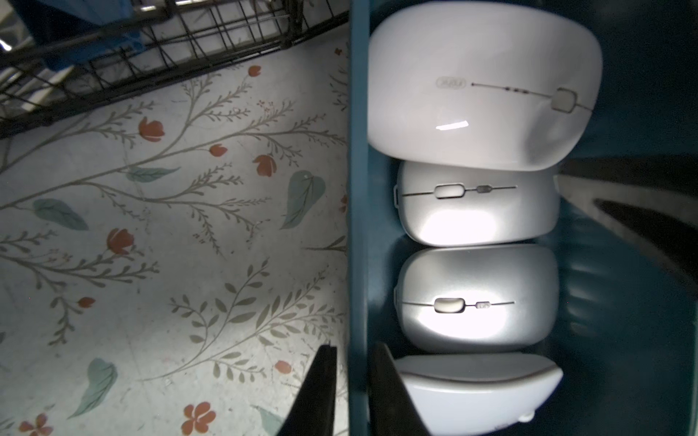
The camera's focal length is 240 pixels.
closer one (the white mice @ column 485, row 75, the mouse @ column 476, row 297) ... The white mice
